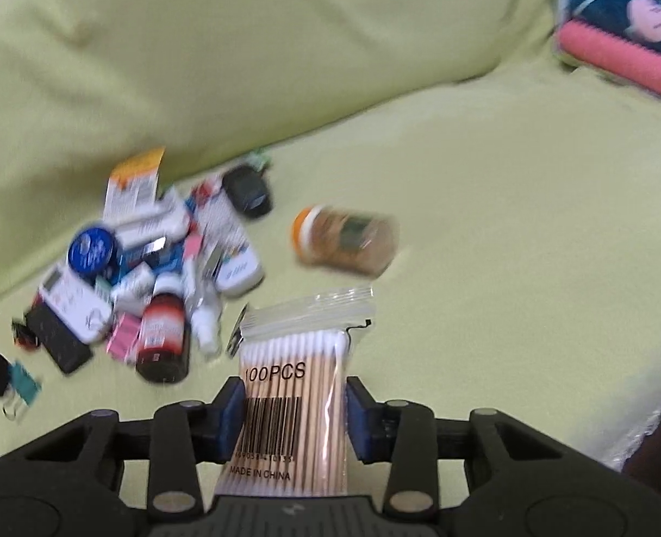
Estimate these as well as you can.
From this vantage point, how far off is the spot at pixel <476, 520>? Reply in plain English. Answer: The spot at pixel <476, 520> appears at a camera distance of 5.0 cm.
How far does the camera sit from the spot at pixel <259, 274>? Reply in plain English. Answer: Along the camera's viewing axis, the spot at pixel <259, 274> is 34.4 cm out.
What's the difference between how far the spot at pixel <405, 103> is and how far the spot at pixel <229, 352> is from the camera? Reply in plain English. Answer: The offset in depth of the spot at pixel <405, 103> relative to the spot at pixel <229, 352> is 31.9 cm.
